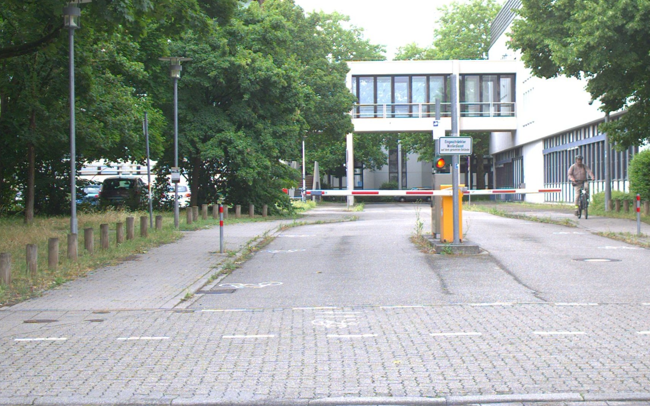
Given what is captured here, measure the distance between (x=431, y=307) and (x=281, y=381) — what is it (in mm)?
4817

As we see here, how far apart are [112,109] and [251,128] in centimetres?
972

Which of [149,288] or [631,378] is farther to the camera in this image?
[149,288]

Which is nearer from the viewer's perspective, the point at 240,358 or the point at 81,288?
the point at 240,358

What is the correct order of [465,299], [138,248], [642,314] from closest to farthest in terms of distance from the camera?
1. [642,314]
2. [465,299]
3. [138,248]

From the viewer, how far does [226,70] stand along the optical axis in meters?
41.5

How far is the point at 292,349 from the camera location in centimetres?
1173

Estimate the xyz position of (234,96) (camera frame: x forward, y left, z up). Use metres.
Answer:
(45.56, 3.19, 3.77)

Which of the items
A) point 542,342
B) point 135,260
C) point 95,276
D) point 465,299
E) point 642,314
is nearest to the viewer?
point 542,342

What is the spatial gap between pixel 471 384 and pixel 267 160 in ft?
109

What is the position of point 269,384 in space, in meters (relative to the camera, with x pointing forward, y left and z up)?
(10.12, 0.44, -1.42)

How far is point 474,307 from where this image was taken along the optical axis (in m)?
14.7

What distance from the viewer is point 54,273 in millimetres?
18175

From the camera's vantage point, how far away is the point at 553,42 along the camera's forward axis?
36.3m

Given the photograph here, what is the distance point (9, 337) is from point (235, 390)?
12.5 ft

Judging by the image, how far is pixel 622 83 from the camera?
1348 inches

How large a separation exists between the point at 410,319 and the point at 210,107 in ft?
98.8

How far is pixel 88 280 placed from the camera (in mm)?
18191

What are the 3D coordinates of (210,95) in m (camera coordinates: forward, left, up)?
(42.97, 3.82, 3.57)

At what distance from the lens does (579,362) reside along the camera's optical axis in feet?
35.8

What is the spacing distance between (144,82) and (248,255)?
1990 cm

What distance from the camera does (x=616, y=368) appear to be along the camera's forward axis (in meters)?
10.7

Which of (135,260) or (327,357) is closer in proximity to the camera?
(327,357)
